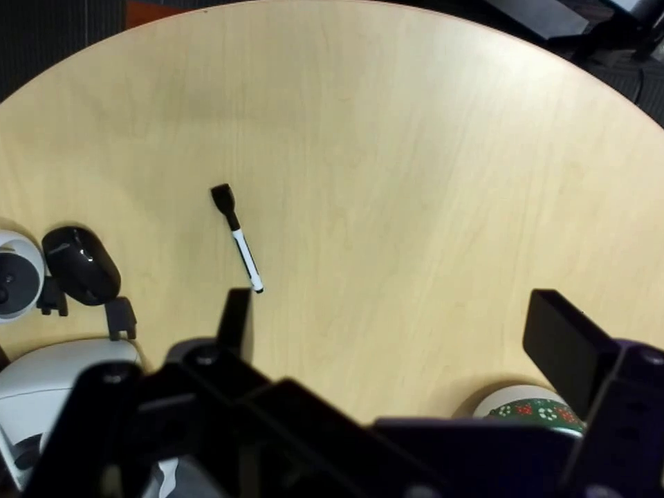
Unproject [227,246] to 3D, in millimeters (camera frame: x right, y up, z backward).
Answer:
(-109, 3, -524)

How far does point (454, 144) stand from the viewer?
48.2 centimetres

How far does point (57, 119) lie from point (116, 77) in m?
0.074

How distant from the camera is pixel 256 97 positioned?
463 mm

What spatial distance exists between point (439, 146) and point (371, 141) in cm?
6.3

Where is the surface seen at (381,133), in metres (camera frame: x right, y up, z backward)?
(0.045, 0.107, -0.478)

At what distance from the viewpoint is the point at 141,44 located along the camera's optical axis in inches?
17.48

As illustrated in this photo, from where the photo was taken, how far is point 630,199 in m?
0.504

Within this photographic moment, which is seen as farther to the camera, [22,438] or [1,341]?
[1,341]

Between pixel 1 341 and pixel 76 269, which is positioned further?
pixel 1 341

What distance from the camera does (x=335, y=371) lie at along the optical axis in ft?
1.914

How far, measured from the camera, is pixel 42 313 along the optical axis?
54.5cm

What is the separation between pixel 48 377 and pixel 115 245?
0.489 ft

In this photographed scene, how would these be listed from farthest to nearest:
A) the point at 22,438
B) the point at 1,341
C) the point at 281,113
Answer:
1. the point at 1,341
2. the point at 22,438
3. the point at 281,113

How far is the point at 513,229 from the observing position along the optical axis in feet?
1.694

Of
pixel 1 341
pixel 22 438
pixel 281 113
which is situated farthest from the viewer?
pixel 1 341

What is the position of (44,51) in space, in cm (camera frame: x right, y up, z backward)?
(-72.5, 49.9, -123.0)

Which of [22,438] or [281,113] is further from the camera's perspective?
[22,438]

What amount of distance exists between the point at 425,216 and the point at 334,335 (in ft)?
0.544

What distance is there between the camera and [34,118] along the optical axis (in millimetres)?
469

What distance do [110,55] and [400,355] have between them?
42.5cm

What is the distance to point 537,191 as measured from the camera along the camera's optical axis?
50.0 cm

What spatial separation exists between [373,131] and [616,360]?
1.246 feet
